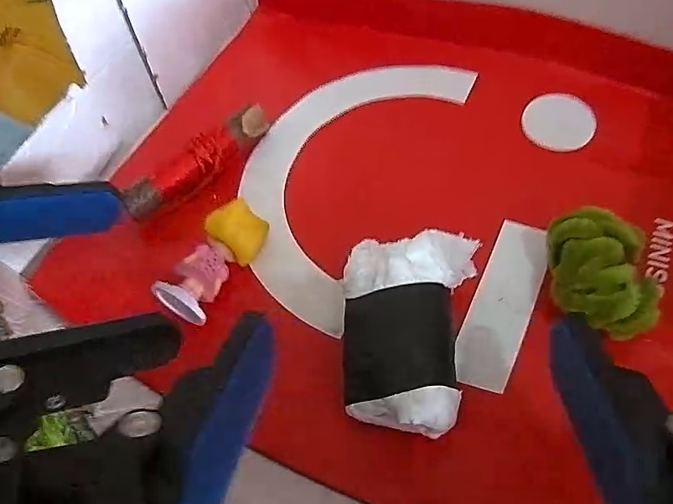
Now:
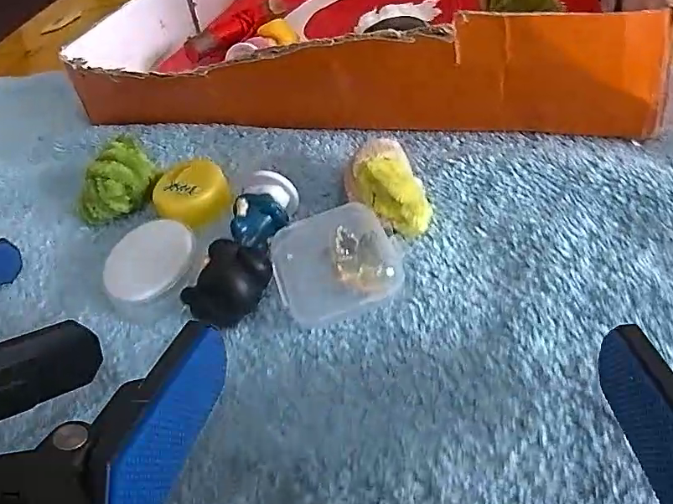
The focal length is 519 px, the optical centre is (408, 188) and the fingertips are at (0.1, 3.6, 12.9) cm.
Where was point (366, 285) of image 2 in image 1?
out of view
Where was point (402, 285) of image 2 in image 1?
out of view
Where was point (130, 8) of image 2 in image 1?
[54, 118]
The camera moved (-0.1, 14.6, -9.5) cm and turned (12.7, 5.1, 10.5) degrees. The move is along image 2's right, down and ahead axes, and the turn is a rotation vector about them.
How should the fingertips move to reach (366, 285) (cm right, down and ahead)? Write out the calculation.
Same point in image 1: out of view, so can't triangulate
Depth by eye ≈ 13.6 cm
Right of the camera = (x - centre x) · depth / focal length = (366 - 408) · 13.6 / 519 = -1.1 cm
Down from the camera = (y - centre y) · depth / focal length = (285 - 188) · 13.6 / 519 = 2.5 cm
From the fingertips = (right, down, depth) - fingertips = (-1.1, 2.5, 13.6) - (0.1, 3.6, 12.9) = (-1.2, -1.1, 0.7) cm
Between the fingers? maybe
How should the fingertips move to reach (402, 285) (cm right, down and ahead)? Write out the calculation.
Same point in image 1: out of view, so can't triangulate
Depth by eye ≈ 14.9 cm
Right of the camera = (x - centre x) · depth / focal length = (402 - 408) · 14.9 / 519 = -0.2 cm
Down from the camera = (y - centre y) · depth / focal length = (285 - 188) · 14.9 / 519 = 2.8 cm
From the fingertips = (right, down, depth) - fingertips = (-0.2, 2.8, 14.9) - (0.1, 3.6, 12.9) = (-0.3, -0.8, 2.0) cm
Between the fingers? no
